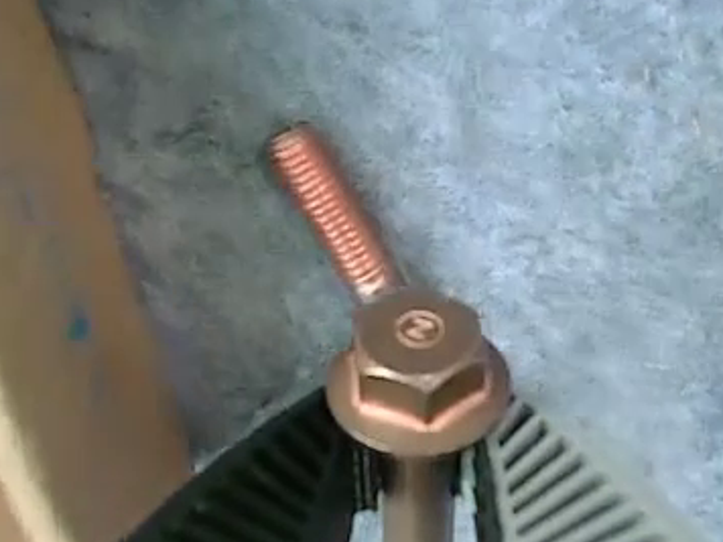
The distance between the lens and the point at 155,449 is 17.1 cm.
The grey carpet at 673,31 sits 14.3 cm from the camera.
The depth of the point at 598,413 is 17.6 cm.
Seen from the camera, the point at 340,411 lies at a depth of 11.4 cm.
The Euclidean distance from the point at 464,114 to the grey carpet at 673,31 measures 3.6 cm.
